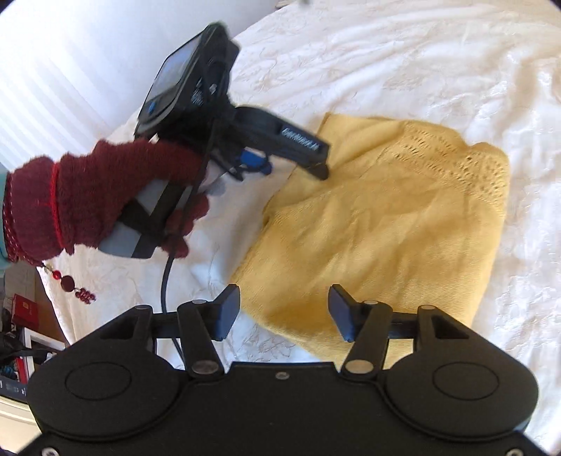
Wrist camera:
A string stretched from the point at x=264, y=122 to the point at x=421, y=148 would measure 6.5 inches.
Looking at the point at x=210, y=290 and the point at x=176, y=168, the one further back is the point at x=210, y=290.
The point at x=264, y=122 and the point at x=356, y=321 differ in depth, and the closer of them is the point at x=356, y=321.
